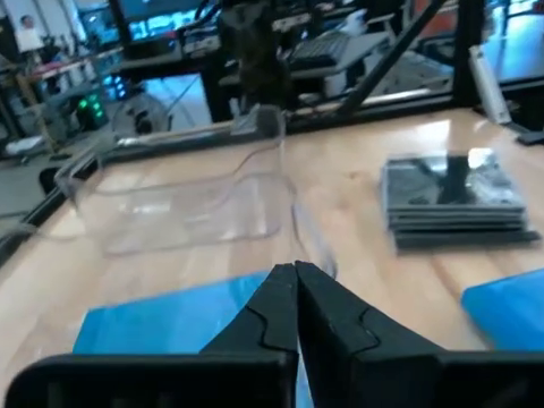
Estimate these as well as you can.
How far is point (x=51, y=69) from where the picture was taken (centimeters)? Answer: 416.4 centimeters
Compute the depth of point (x=315, y=156) in camera coordinates. Measure in centimeters. Answer: 60.0 centimeters
Figure out whether point (x=192, y=192) or point (x=145, y=320) is nearer the camera. Answer: point (x=145, y=320)
Let me know the depth of point (x=513, y=291). Measure in centimeters. Answer: 25.7 centimeters
Next: point (x=338, y=96) or point (x=75, y=367), which is closer to the camera? Answer: point (x=75, y=367)
